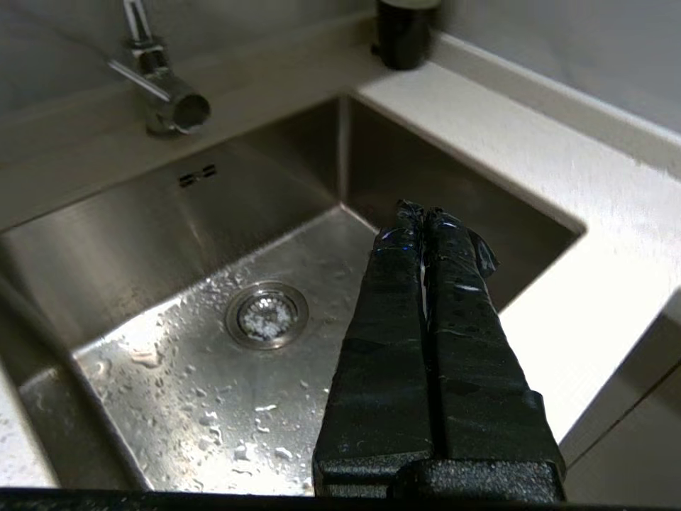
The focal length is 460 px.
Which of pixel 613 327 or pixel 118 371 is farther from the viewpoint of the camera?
pixel 118 371

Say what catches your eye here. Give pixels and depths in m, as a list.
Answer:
- steel sink (132, 235): 0.583 m

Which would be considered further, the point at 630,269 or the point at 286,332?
the point at 286,332

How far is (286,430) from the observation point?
55.2 centimetres

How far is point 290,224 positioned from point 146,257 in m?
0.23

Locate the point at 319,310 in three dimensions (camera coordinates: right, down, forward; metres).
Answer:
(-0.029, 0.079, 0.669)

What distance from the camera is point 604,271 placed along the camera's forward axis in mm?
439

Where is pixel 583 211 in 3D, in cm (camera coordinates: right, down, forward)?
(27.0, -4.9, 50.0)

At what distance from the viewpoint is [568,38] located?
1.894 ft

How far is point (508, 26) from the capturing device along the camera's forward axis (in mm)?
631

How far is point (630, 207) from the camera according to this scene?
0.50 m

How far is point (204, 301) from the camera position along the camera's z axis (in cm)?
67.7

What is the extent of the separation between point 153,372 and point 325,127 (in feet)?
1.35

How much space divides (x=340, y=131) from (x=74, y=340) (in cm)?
46.3

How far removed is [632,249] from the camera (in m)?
0.46

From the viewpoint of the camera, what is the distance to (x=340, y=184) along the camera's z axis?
0.79 meters

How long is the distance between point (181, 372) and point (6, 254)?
23.0 centimetres
